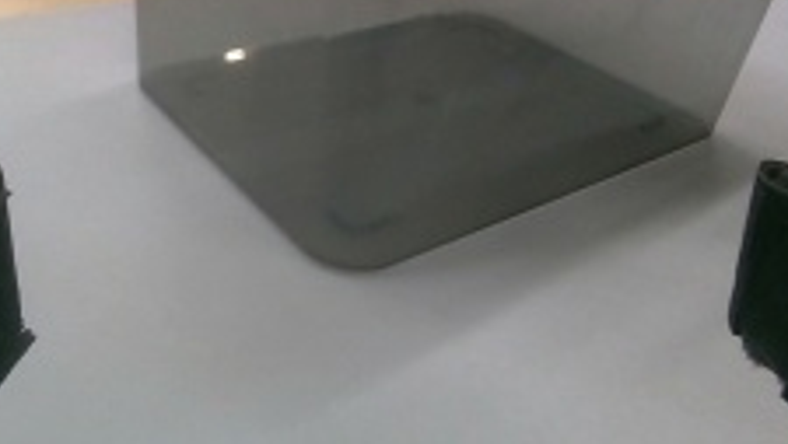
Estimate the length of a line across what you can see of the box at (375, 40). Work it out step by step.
Real span ≈ 25.2 cm
Edge pixels: (140, 47), (756, 31)
Span in the image = √((756 − 140)² + (47 − 31)²) = 616 px
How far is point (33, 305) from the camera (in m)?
0.218
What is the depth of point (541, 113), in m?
0.251
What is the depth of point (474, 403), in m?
0.202
